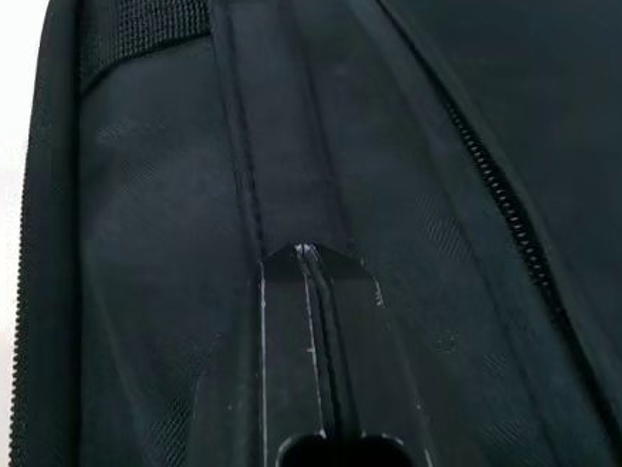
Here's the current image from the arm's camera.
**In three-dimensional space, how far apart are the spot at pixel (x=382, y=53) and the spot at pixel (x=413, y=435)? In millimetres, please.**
101 mm

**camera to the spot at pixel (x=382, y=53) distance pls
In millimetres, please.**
I'd say 137 mm.

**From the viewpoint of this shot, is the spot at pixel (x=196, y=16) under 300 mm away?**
yes

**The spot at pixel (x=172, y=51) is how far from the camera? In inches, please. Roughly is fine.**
Somewhere near 5 in.

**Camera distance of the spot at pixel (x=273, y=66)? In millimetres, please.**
Maybe 134 mm.

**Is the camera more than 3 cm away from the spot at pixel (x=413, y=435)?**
yes

